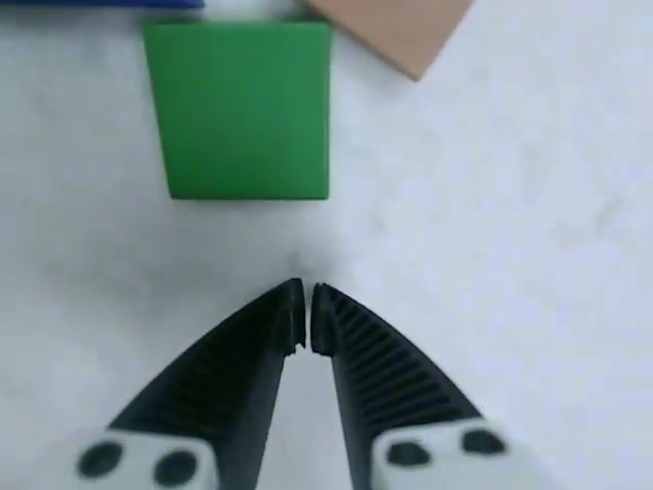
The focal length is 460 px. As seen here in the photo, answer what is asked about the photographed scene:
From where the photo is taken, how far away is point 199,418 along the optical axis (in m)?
0.084

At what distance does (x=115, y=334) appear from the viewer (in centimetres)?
12.8

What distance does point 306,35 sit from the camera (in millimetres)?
88

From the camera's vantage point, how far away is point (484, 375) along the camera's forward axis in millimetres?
131

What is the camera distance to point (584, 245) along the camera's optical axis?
11.6cm

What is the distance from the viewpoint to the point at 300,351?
0.130 m

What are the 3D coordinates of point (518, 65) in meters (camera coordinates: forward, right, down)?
(0.100, 0.039, -0.039)

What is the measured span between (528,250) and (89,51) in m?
0.112

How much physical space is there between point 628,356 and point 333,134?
102mm

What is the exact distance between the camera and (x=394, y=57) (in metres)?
0.095

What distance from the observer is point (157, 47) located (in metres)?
0.090

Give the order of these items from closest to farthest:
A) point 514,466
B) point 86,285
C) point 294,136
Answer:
point 514,466
point 294,136
point 86,285

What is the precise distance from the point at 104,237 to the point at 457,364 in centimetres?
10.0

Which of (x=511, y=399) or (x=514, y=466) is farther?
(x=511, y=399)

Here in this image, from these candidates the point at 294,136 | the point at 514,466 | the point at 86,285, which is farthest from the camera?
the point at 86,285

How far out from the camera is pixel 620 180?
0.360ft

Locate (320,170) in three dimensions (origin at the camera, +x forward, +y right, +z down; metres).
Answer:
(0.099, -0.004, -0.016)

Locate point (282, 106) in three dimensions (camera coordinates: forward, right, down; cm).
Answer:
(9.3, -1.2, -2.8)

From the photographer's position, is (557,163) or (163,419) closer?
(163,419)

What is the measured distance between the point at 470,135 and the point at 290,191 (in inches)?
1.71

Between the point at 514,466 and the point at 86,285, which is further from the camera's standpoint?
the point at 86,285

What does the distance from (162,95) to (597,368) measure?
0.132 metres
